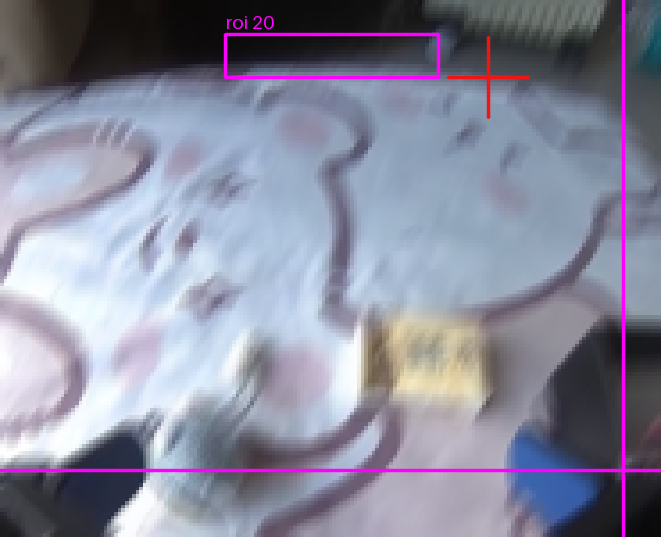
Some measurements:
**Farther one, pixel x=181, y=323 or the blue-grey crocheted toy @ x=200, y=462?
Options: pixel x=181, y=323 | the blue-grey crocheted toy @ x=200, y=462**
pixel x=181, y=323

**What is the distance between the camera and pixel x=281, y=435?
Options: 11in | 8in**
11in

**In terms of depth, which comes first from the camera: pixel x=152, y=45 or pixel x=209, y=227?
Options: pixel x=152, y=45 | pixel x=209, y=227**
pixel x=209, y=227

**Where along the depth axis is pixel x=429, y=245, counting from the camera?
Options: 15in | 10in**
15in

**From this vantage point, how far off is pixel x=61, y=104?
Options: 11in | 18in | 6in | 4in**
18in

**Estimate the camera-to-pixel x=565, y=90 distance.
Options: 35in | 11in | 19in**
35in

